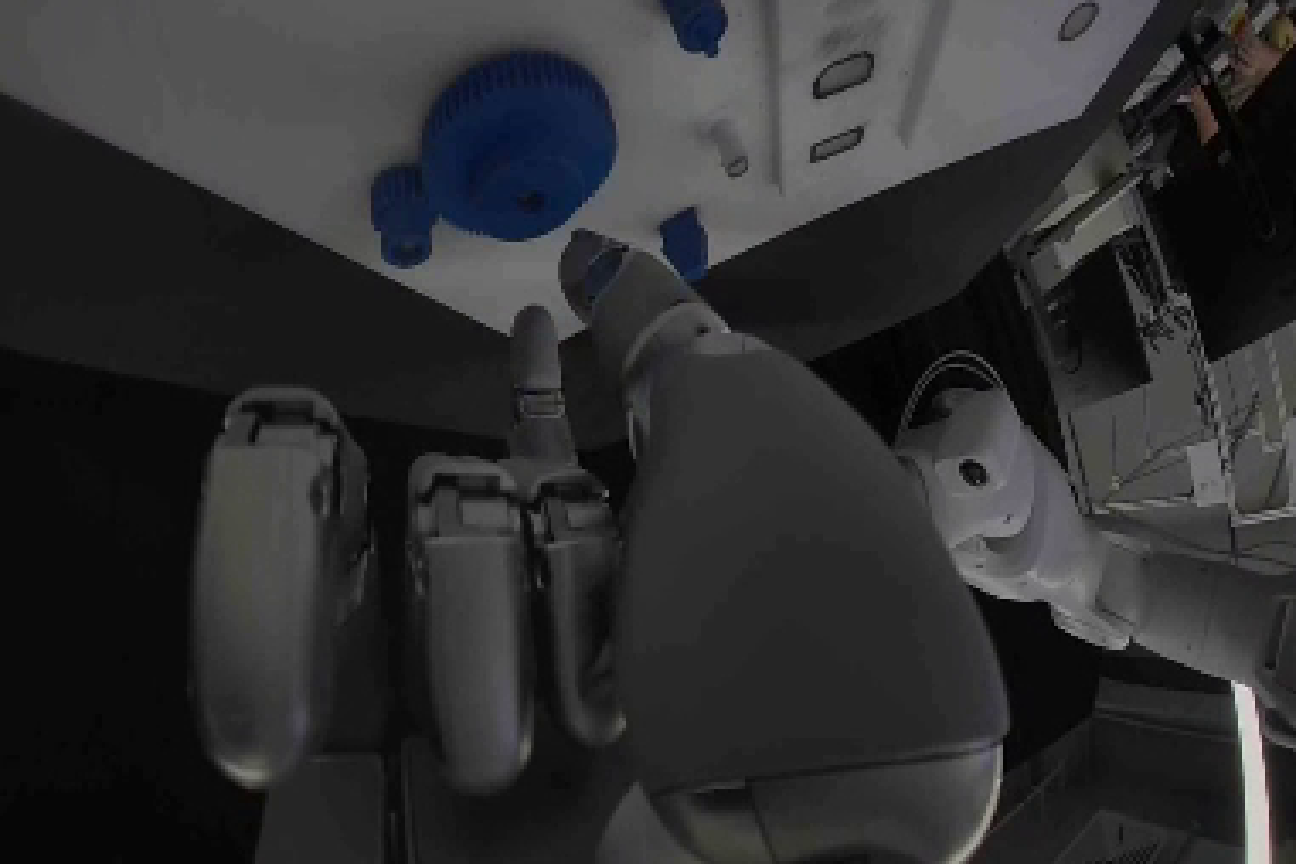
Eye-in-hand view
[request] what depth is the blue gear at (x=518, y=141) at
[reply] From where the picture was taken, the blue gear at (x=518, y=141) is about 117 millimeters away.
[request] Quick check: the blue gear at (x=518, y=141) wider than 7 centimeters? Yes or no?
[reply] no
